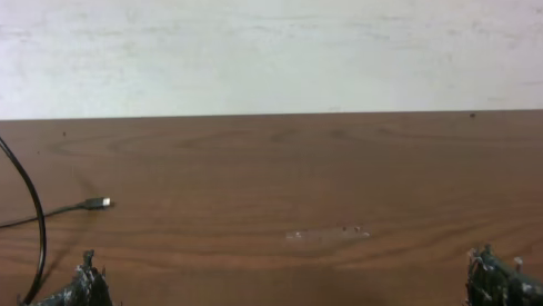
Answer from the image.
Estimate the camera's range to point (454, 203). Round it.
approx. 39 cm
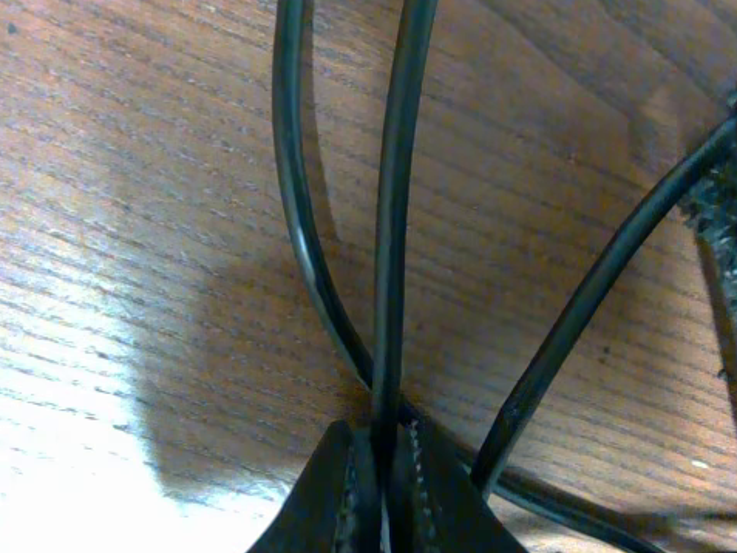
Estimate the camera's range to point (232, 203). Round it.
approx. 9 cm
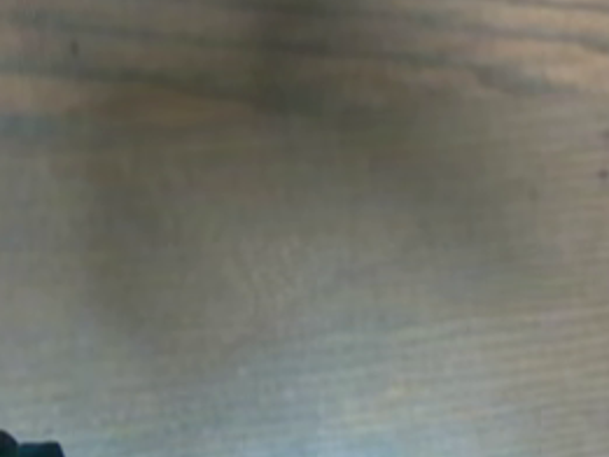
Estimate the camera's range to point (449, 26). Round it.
approx. 27 cm
